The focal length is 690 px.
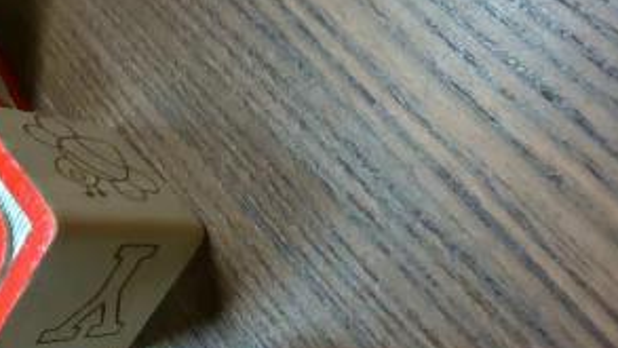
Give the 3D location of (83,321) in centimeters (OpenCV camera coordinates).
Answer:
(-3.4, 2.2, 9.9)

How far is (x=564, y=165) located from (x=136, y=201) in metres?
0.056

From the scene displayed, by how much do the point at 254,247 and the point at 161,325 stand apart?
0.023m

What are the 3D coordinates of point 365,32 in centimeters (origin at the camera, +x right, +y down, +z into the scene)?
(0.7, -2.0, 9.7)

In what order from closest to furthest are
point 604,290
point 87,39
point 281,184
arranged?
point 604,290
point 281,184
point 87,39

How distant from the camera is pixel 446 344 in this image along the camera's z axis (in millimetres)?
88

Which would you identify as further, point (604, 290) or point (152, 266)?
point (152, 266)

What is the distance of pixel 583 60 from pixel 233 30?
1.98 inches

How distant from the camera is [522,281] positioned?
85 millimetres

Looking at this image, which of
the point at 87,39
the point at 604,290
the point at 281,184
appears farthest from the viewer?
the point at 87,39

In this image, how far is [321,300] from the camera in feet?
0.319

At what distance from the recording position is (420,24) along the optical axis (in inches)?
3.65

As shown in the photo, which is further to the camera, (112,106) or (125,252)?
(112,106)

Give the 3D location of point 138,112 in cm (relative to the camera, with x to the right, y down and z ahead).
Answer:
(-3.0, -1.1, 11.8)

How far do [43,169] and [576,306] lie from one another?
6.8 cm

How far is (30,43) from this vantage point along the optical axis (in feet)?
0.444

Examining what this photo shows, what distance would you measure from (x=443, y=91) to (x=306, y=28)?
0.075 feet

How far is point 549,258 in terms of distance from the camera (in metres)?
0.083

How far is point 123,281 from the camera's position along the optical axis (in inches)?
3.90

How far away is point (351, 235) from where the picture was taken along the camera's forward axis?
0.314ft

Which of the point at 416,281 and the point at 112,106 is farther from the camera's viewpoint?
the point at 112,106

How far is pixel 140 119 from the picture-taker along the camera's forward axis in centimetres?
11.7
